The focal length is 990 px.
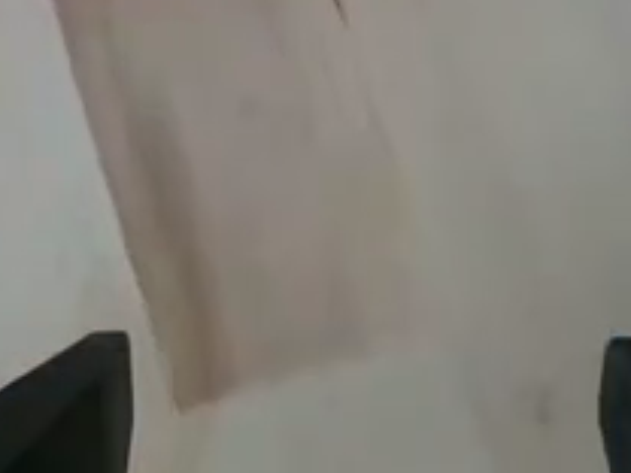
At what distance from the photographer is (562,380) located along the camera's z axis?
0.523ft

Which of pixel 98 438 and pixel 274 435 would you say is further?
pixel 274 435

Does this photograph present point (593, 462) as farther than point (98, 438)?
Yes

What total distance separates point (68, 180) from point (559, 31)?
0.084 meters

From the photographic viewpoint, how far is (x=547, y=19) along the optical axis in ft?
0.541

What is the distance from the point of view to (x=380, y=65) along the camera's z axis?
0.529ft

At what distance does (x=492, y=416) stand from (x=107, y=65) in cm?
8.3

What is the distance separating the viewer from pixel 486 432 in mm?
157

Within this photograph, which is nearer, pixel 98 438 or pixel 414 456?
pixel 98 438

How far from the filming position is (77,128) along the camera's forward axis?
6.10 inches

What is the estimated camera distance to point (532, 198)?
0.162 metres

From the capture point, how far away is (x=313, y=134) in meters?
0.159

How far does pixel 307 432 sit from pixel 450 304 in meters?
0.030

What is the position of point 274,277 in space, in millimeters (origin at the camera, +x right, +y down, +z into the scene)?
(-7, 6, 156)

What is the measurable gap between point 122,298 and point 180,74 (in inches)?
1.46

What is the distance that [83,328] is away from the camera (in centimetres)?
15.2

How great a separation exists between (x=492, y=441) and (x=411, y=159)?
0.154 feet

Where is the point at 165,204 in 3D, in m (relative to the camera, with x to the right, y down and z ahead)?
(-0.024, -0.005, 0.155)

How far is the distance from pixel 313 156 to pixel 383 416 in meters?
0.043

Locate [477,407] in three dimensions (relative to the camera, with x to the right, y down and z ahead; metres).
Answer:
(0.026, 0.027, 0.158)

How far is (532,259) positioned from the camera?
0.528 ft
